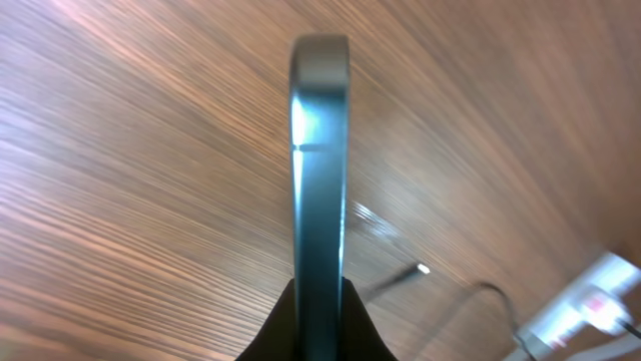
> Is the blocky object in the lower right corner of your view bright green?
No, it's white.
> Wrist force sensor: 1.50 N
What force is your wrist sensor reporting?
My wrist sensor is reporting 1.50 N.
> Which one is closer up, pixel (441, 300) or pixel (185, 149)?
Pixel (185, 149)
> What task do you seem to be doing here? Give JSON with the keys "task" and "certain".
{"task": "possibly reaching for or handling a thin black item", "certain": false}
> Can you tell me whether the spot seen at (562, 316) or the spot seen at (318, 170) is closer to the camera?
The spot seen at (318, 170)
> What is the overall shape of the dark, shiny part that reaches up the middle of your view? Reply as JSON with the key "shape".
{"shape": "long narrow strip"}
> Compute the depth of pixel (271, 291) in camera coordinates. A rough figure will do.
0.34 m
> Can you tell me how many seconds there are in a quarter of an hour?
There are 900 seconds in a quarter of an hour.
